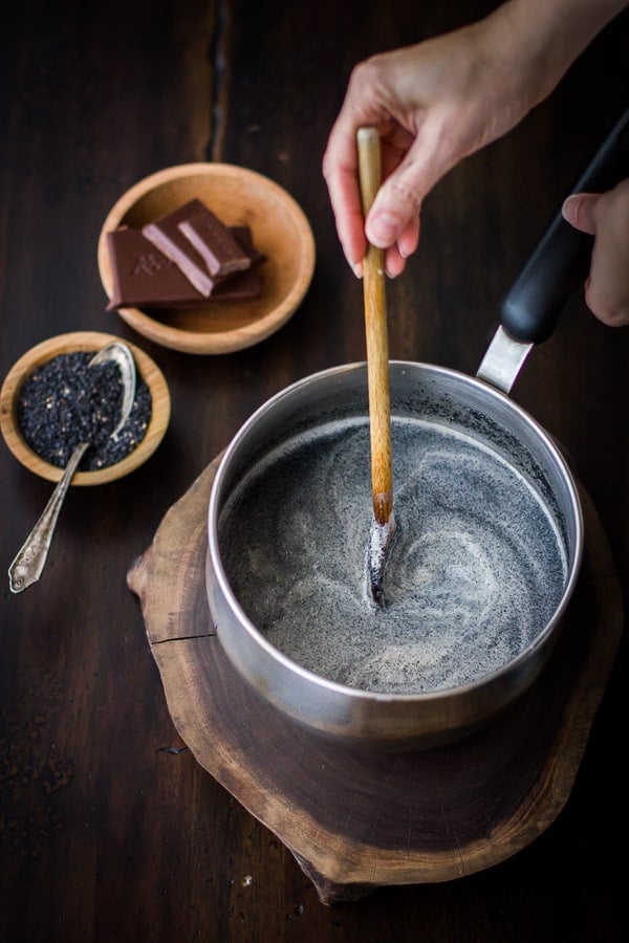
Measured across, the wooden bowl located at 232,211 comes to 11.4 cm.
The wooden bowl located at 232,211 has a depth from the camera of 81.1 cm.
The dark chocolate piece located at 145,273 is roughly 5.4 cm across.
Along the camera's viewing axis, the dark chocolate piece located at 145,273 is 76.3 cm out.
